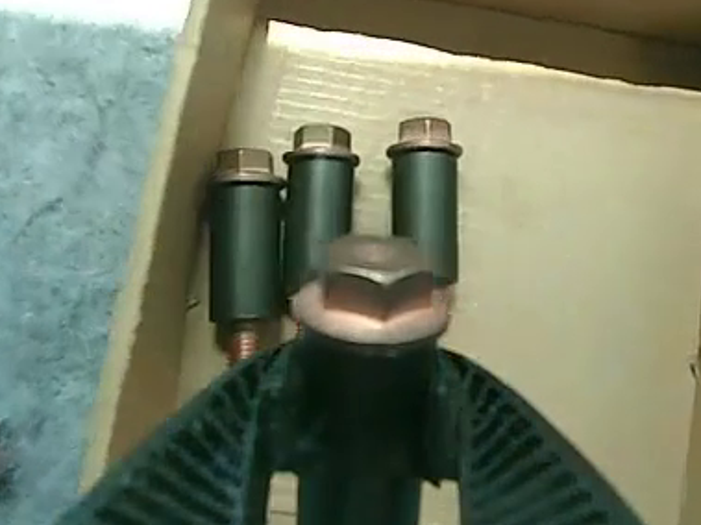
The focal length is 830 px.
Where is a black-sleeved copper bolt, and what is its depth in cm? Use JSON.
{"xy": [246, 187], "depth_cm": 21.1}
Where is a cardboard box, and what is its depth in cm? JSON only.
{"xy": [629, 85], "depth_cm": 24.9}
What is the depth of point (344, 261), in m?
0.112
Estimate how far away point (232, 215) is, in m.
0.210
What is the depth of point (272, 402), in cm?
11.1
